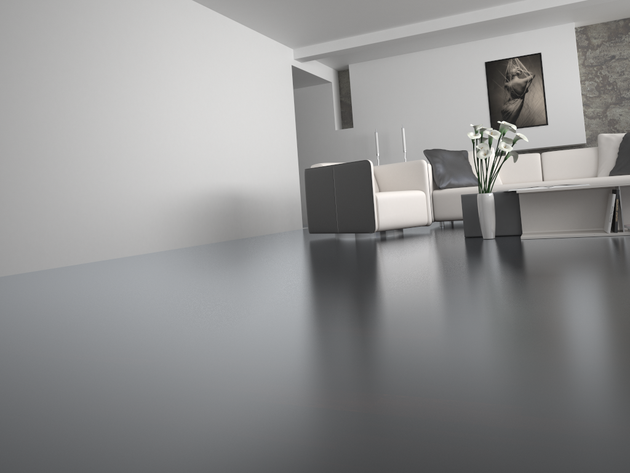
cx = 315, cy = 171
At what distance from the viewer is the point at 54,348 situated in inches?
54.3

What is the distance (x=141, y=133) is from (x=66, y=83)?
0.83 meters

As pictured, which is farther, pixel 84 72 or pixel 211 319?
pixel 84 72

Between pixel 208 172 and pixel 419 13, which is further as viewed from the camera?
pixel 419 13

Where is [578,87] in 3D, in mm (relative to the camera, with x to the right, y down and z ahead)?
(3511, -1121, 7215)

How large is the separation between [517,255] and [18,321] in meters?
2.16

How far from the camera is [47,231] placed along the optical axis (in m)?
3.81

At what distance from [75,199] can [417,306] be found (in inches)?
127

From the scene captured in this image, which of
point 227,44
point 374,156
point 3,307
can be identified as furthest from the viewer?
point 374,156

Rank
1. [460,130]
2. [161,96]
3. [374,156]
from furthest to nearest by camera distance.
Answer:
[374,156] → [460,130] → [161,96]

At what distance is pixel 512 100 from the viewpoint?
24.8ft

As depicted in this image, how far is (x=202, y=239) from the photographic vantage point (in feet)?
17.6

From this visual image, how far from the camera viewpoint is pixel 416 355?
1096 millimetres

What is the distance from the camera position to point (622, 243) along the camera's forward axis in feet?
9.34

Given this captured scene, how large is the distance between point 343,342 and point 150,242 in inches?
149

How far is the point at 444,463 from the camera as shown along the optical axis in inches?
25.5

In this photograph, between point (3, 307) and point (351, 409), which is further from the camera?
point (3, 307)

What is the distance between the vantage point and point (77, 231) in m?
4.04

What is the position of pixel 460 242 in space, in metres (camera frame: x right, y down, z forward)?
(0.97, 0.47, 3.60)

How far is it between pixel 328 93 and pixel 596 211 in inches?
223

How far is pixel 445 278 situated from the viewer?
2.09m

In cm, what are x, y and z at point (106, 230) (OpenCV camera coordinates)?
(-165, 46, 429)

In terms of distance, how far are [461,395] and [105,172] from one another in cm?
398
